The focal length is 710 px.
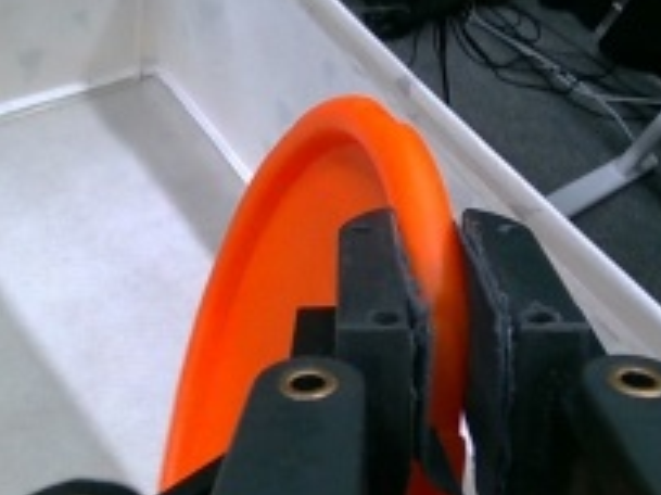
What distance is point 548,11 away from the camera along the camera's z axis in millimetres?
2065

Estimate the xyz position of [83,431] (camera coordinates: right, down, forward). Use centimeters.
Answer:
(-13.5, 10.1, 40.1)

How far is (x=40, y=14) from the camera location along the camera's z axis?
0.460 meters

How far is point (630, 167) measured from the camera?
65.73 inches

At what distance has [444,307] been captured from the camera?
0.095 metres

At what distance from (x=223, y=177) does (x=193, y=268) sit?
8.2 cm

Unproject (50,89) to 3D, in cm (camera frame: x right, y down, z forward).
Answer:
(-20.0, -11.4, 51.5)

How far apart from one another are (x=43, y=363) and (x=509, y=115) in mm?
1522

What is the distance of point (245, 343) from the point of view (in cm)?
22.5

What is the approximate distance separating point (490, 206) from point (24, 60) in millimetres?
327

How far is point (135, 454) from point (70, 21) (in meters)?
0.286

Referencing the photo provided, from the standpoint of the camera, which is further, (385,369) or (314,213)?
(314,213)

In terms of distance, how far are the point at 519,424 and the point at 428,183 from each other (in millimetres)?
53

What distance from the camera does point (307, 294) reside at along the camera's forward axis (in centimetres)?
20.4

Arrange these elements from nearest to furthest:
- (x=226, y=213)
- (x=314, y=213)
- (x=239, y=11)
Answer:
(x=314, y=213) < (x=239, y=11) < (x=226, y=213)

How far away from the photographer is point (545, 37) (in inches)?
77.83

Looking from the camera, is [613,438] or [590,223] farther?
[590,223]

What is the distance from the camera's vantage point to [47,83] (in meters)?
0.510

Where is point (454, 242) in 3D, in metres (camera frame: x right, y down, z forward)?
(0.019, -0.001, 0.108)

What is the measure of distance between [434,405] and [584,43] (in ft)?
7.064

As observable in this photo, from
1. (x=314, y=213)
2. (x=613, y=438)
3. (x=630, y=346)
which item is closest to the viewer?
(x=613, y=438)

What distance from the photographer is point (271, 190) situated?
0.706ft

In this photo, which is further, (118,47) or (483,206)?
(118,47)
